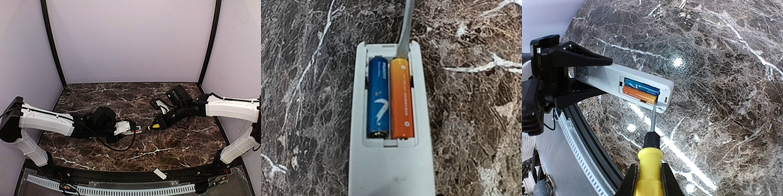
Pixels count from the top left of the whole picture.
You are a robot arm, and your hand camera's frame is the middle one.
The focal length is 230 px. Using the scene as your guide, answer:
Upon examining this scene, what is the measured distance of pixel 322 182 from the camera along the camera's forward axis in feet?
0.707

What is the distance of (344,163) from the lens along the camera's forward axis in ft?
0.685

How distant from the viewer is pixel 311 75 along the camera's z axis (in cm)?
25.1

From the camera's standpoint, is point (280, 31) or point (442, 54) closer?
point (442, 54)

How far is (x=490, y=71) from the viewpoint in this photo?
6.73 inches

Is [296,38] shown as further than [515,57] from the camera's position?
Yes

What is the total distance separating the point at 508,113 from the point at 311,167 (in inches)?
7.84

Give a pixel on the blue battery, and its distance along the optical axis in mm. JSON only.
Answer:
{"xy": [377, 97], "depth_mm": 105}

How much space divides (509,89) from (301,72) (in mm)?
228

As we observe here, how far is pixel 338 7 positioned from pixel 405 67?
0.615 feet

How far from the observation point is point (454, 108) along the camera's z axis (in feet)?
0.582

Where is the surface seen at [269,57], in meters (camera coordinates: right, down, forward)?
(-0.184, -0.059, 0.299)

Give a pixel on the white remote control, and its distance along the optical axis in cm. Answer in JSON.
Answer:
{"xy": [391, 191], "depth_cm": 8.3}

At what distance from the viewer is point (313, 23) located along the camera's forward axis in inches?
10.66

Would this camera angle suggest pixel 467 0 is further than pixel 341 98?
No

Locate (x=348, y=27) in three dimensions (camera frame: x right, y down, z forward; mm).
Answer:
(-49, -80, 243)

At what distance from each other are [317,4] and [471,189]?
28.3cm

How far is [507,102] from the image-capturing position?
16.1cm

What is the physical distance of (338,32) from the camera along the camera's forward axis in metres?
0.248

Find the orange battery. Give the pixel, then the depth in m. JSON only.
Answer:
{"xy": [401, 99], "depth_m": 0.105}
